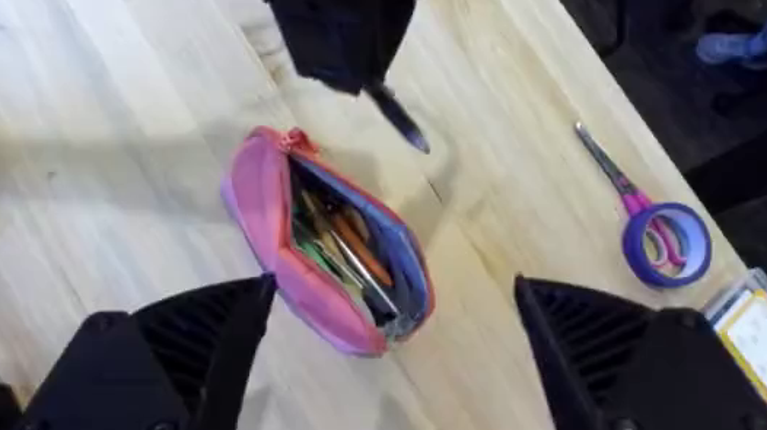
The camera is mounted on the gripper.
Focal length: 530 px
**Question:** I'd like to know the width of the tape roll. Measure in inches.
**Answer:** 4.0

**Question:** Determine whether the bag or the tape roll is closer to the camera.
**Answer:** bag

